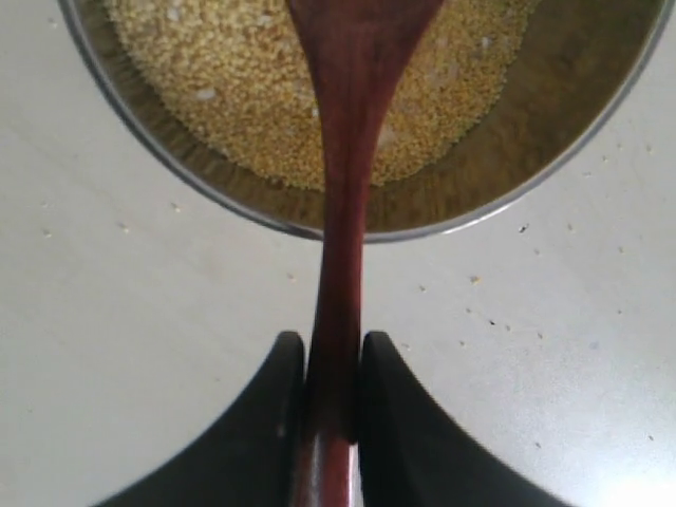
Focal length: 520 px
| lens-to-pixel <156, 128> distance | 0.119m |
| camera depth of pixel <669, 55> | 0.202m |
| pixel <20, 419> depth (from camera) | 0.204m |
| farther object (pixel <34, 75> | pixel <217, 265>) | Pixel <217, 265> |
